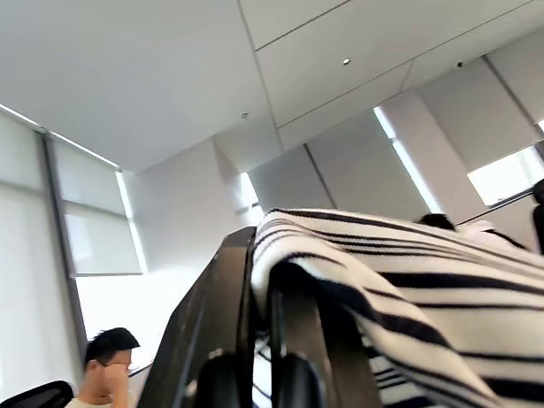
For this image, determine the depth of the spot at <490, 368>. ~0.073 metres
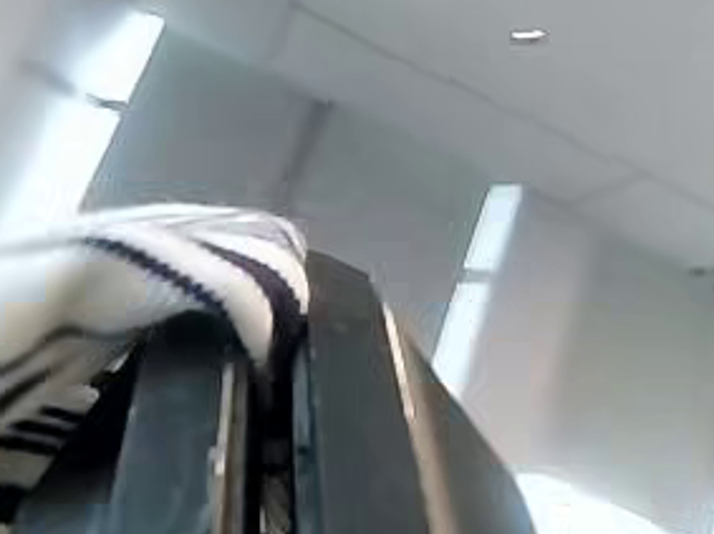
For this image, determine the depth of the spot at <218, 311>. ~0.071 metres
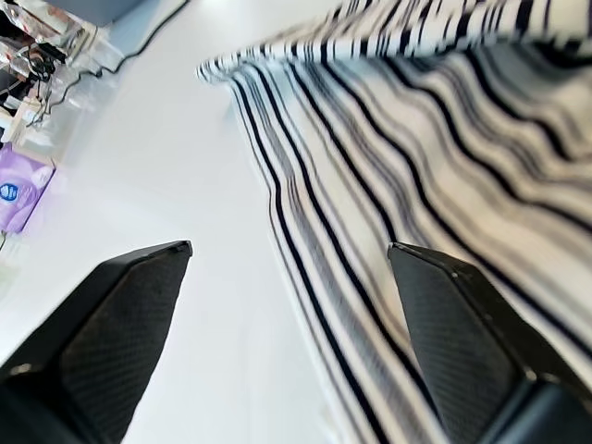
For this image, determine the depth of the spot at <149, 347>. ~0.073 metres
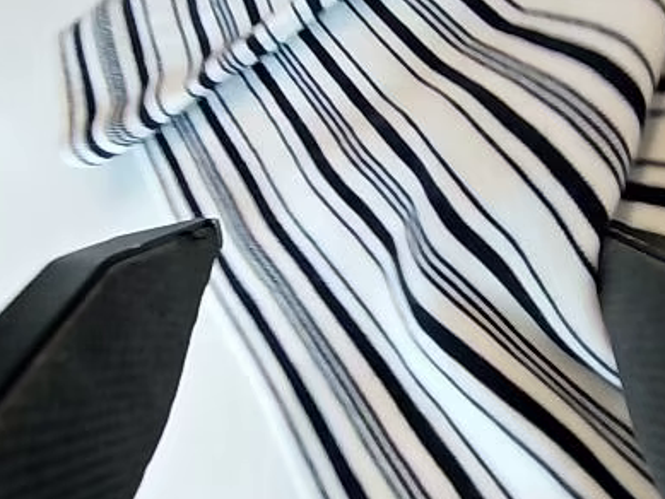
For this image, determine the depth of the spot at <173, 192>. ~0.176 metres
